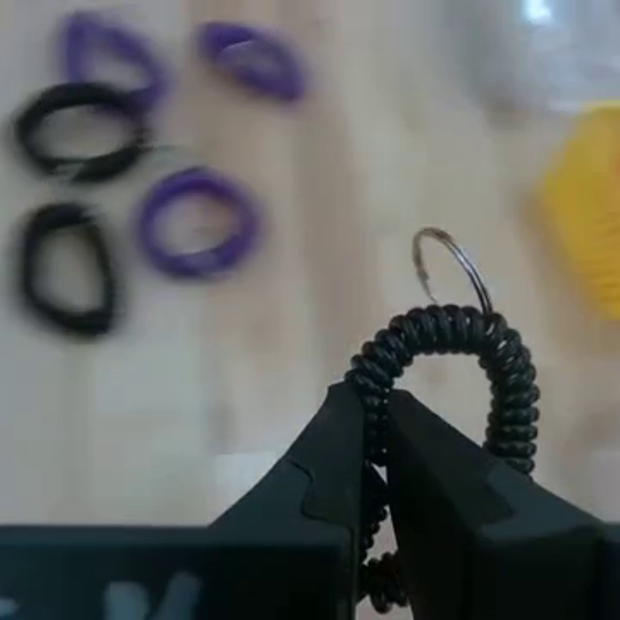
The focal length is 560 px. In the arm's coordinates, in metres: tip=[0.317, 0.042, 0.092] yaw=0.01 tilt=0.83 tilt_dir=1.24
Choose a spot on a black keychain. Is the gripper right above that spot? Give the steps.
Black keychain: pixel (443, 372)
Going straight down, the gripper lands at: (243, 477)
Offset right in the image ~ 0.089 m
Offset up in the image ~ 0.049 m
Image right, in the arm's axes = (cos(yaw), sin(yaw)) = (cos(0.01), sin(0.01)) = (1.000, 0.010)
Image up, in the arm's axes = (-sin(yaw), cos(yaw)) = (-0.010, 1.000)
Move = offset right * image right + offset up * image up = 0.089 * (1.000, 0.010) + 0.049 * (-0.010, 1.000) = (0.089, 0.050) m
Goal = tip + move = (0.317, 0.042) + (0.089, 0.050) = (0.406, 0.092) m
Distance to move = sqrt(0.089**2 + 0.050**2) = 0.102 m
Lined up (within 0.02 m)? 0.102 >= 0.02, so no
